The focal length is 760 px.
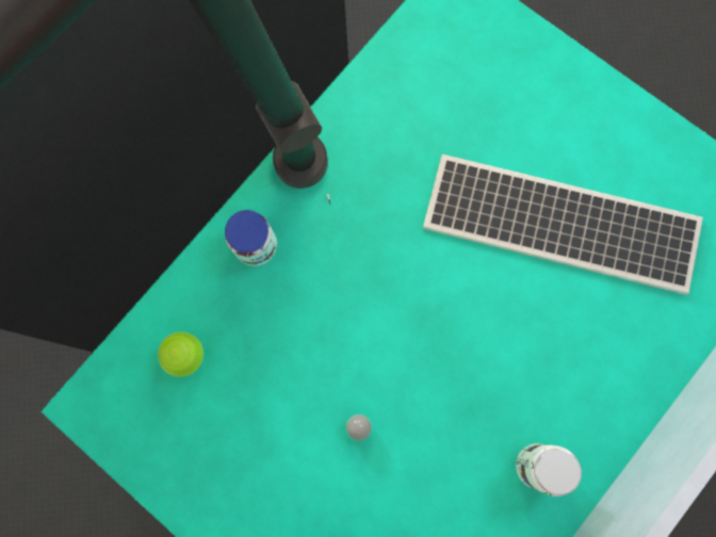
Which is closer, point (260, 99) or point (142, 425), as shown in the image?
point (260, 99)

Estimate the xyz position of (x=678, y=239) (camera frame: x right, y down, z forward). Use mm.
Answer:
(515, -47, 1237)

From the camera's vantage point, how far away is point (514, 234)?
4.080ft

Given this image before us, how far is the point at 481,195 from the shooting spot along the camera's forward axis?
1258mm

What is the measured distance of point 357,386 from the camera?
47.91 inches

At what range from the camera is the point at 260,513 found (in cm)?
118.1

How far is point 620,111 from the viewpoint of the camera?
1300 mm

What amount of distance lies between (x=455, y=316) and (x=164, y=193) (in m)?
0.827

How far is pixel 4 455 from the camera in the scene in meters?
2.116

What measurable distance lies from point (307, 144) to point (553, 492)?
0.601 meters

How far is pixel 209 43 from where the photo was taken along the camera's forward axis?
146.0cm

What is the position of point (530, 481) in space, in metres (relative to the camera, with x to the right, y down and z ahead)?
(0.246, 0.304, 1.096)

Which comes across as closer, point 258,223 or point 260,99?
point 260,99

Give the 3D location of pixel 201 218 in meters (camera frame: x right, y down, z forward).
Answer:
(-0.421, -0.134, 2.046)

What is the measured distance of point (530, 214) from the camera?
1250mm

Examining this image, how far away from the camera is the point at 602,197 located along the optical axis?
1256 mm

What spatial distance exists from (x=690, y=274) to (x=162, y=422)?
0.877 m

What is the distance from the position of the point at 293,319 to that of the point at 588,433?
499 millimetres

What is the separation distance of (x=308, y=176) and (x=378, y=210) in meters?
0.130

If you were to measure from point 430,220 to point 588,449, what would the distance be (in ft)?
1.433
